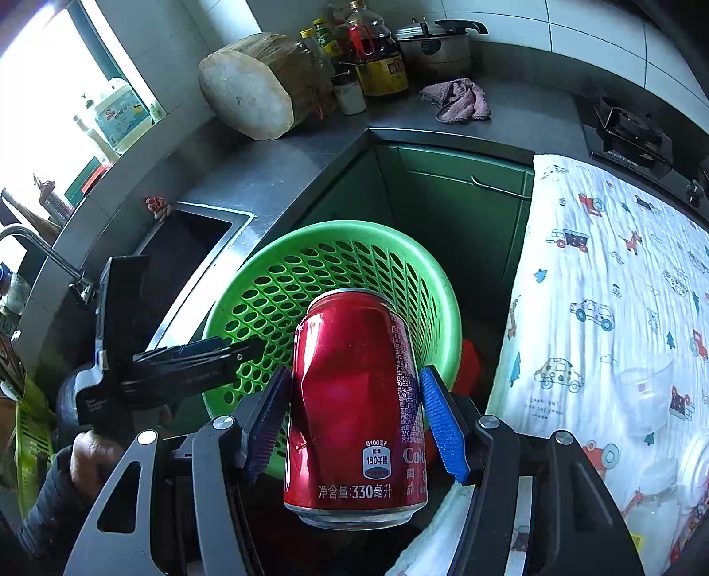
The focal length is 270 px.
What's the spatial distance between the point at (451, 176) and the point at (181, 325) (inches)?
roughly 21.5 inches

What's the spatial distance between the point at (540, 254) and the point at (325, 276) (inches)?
roughly 10.4 inches

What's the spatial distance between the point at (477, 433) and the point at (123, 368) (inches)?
roughly 7.3 inches

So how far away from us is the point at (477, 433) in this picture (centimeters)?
roughly 7.1 centimeters

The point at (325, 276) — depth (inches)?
roughly 14.3 inches

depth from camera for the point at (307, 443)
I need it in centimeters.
roughly 9.1 centimeters

